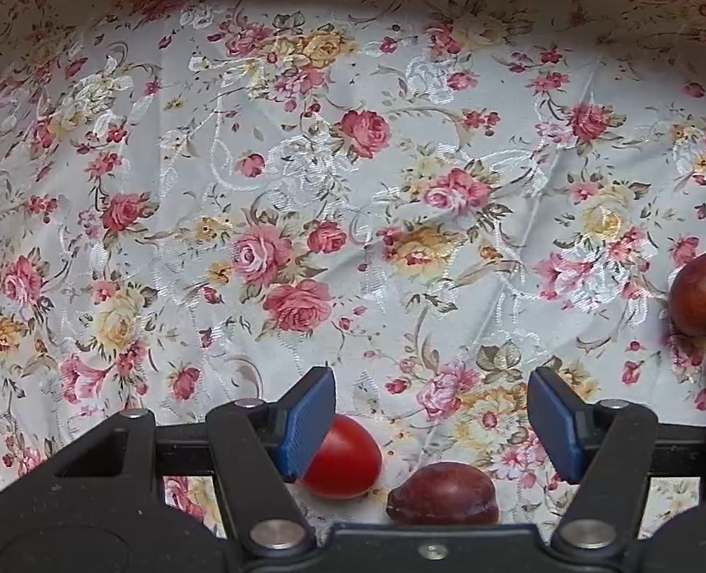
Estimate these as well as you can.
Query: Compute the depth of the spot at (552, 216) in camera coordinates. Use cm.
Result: 23 cm
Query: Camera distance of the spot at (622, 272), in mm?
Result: 218 mm
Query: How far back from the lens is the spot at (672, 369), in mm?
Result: 204 mm
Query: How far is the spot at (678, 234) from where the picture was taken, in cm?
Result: 22 cm
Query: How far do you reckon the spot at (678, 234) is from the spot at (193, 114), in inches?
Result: 10 in
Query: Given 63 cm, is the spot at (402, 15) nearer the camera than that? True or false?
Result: True
